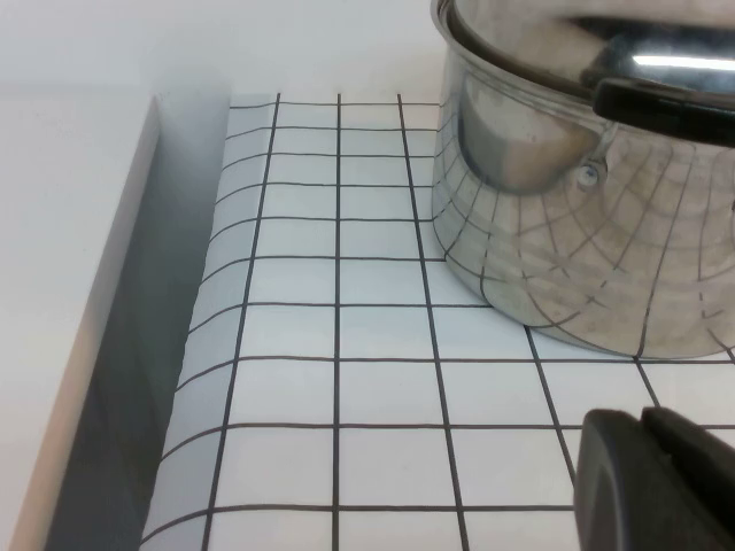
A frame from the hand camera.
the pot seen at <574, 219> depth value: 11.8 inches.
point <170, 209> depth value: 25.1 inches.
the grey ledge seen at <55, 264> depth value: 15.7 inches.
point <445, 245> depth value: 15.4 inches.
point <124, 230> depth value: 17.8 inches.
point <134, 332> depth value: 28.7 inches.
